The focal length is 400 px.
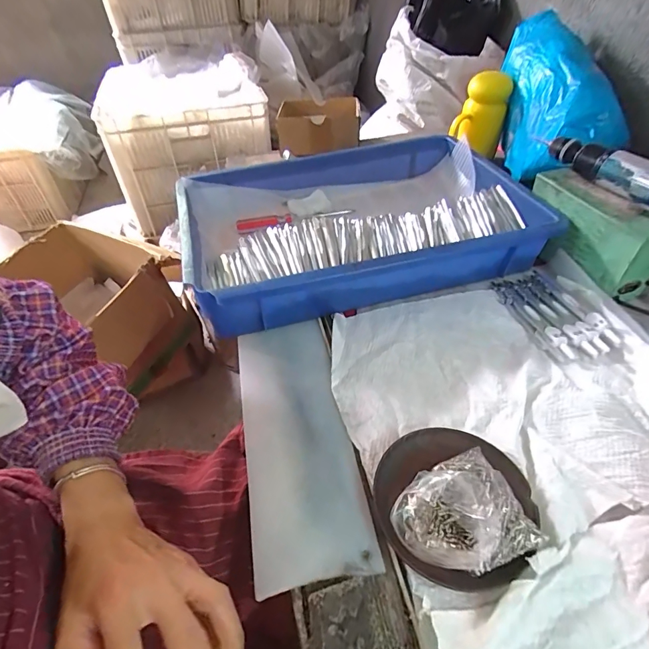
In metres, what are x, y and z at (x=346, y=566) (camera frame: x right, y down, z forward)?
(0.015, 0.167, 0.275)

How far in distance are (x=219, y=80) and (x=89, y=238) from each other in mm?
640

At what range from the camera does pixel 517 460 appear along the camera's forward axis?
317 millimetres

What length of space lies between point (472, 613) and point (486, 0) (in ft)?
3.870

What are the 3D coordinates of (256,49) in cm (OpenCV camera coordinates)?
(-22.1, -89.2, 129.8)

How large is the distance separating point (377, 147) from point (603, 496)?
0.538 metres

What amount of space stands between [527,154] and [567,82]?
100 millimetres

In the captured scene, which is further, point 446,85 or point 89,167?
point 89,167

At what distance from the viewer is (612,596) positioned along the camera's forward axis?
10.21 inches

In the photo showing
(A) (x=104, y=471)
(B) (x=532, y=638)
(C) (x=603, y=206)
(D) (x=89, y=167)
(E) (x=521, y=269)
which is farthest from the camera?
(D) (x=89, y=167)

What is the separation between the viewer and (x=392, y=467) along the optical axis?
0.319 metres

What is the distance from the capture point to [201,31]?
1343 mm

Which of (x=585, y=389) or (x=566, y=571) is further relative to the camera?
(x=585, y=389)

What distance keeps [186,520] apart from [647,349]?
1.469ft

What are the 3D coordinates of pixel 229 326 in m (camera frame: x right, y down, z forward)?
(-0.099, 0.002, 0.415)

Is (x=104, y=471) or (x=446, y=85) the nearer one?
(x=104, y=471)

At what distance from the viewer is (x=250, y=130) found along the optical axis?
43.57 inches

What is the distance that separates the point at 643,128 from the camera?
23.58 inches

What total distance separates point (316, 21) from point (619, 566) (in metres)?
1.695

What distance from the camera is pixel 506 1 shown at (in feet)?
2.646

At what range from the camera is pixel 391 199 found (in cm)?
63.7

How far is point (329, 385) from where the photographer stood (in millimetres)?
382

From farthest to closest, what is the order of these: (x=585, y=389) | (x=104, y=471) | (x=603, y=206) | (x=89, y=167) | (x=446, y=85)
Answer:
(x=89, y=167) > (x=446, y=85) > (x=603, y=206) > (x=585, y=389) > (x=104, y=471)
